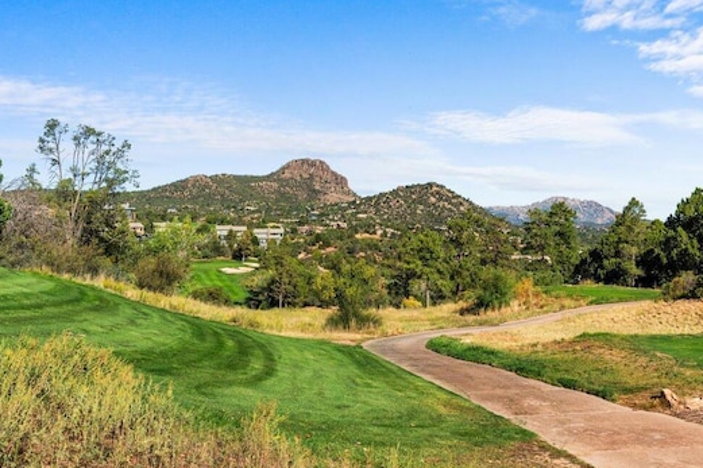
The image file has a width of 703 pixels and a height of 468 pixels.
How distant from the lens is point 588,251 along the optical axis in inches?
2927

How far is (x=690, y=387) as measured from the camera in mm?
14924

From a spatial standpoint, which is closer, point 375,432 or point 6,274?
point 375,432

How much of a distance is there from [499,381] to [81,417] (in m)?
14.3

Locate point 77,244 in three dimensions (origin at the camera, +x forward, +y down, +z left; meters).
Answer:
(42.01, 0.79, 19.11)

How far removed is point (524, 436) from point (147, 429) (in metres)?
7.37

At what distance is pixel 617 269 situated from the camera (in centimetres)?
6652

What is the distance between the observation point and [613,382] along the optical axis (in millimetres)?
16765

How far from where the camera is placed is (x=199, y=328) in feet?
59.7

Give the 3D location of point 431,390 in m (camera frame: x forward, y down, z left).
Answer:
(16.06, 4.33, -2.21)

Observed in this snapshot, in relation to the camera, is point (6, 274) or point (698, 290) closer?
point (6, 274)

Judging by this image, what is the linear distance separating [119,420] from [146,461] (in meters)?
0.80

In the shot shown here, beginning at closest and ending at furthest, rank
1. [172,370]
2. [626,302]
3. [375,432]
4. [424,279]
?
[375,432], [172,370], [626,302], [424,279]

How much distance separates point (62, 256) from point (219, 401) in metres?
22.9

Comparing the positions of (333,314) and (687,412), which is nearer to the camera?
(687,412)

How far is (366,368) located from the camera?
18.7 m

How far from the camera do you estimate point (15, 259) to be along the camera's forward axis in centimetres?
2756

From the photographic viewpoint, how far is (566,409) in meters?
13.8

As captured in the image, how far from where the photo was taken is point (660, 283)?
201ft

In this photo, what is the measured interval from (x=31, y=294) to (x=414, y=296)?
56.2 metres

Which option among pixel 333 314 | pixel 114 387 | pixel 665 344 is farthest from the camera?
pixel 333 314

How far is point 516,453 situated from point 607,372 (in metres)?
10.1

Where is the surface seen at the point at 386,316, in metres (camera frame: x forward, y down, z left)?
(46.75, 6.60, -2.82)
